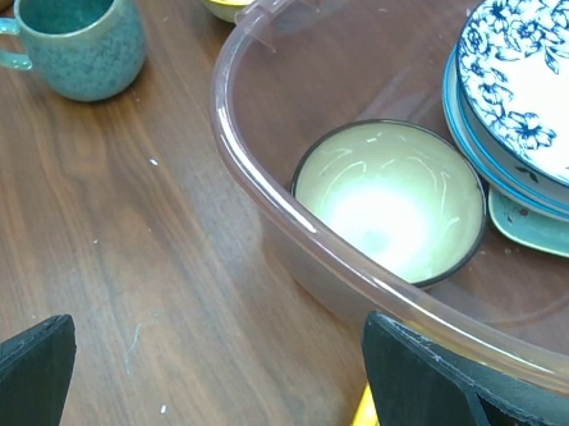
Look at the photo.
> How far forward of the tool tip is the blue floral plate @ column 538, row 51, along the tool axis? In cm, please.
Approx. 27.5 cm.
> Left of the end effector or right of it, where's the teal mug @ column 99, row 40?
Left.
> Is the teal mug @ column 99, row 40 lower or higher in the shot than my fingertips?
Higher.
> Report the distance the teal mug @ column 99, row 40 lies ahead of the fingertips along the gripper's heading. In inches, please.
Approx. 12.7 in.
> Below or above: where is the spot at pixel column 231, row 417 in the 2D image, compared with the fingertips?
Below.
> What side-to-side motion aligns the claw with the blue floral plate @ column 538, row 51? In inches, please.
Right: 9.3 in.
